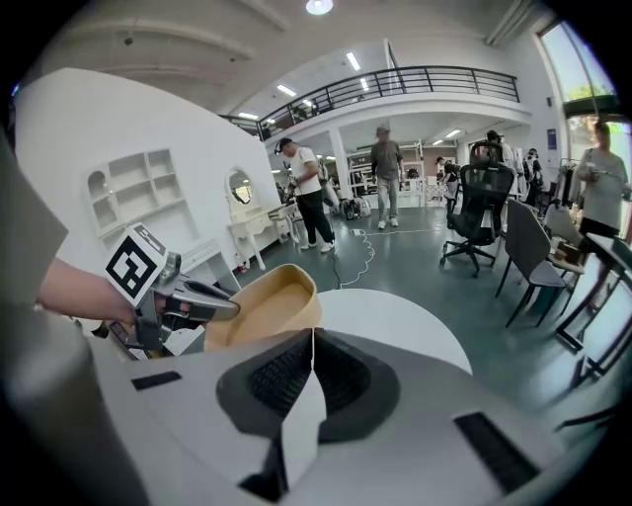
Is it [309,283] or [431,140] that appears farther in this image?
[431,140]

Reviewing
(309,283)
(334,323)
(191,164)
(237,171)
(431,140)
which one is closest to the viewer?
(309,283)

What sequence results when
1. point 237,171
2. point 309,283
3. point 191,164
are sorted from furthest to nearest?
1. point 237,171
2. point 191,164
3. point 309,283

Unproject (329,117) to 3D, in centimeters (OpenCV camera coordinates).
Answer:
(34.0, -352.9, 300.1)

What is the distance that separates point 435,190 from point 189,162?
5.56m

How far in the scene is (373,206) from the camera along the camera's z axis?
400.7 cm

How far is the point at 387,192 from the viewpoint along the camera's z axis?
2.48m

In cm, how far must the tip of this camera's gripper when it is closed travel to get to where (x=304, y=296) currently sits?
11.8

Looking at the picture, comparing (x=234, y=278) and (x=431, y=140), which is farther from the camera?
(x=431, y=140)

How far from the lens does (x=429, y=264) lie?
1403 millimetres

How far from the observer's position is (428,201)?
3.58 metres

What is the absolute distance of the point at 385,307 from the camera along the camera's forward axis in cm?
35.2

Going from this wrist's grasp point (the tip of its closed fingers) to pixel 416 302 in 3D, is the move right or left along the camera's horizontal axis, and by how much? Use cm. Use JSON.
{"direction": "right", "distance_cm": 81.8}

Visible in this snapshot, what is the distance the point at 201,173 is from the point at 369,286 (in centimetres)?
254.1

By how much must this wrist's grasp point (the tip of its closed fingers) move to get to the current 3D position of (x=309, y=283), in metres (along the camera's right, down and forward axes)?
(-0.002, -0.013, 0.103)

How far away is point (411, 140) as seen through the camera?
4.60m

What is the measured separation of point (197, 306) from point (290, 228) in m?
2.72

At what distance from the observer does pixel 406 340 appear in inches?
10.25

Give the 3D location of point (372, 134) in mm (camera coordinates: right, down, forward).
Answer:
(1895, -4021, 4014)

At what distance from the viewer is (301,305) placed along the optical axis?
21.4 centimetres

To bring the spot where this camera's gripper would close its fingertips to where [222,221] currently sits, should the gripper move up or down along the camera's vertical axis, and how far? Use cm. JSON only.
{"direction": "up", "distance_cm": 54.9}

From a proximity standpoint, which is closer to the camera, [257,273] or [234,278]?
[234,278]

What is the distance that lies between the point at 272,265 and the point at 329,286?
1.10 metres

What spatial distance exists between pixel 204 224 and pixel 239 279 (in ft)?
3.01

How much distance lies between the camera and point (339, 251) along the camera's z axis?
2.14 m

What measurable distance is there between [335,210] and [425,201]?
101.41 inches

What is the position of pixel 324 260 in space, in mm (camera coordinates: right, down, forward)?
(114, 70, 2011)
